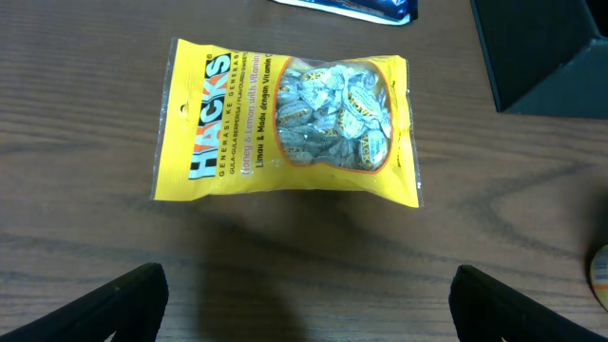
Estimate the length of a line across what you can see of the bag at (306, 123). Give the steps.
Real size ≈ 16.6 cm
Edges: (160, 119), (411, 126)
Size in pixels = √((411 - 160)² + (126 - 119)²) = 251 px
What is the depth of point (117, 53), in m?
0.233
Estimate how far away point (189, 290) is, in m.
0.181
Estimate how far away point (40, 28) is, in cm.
23.4
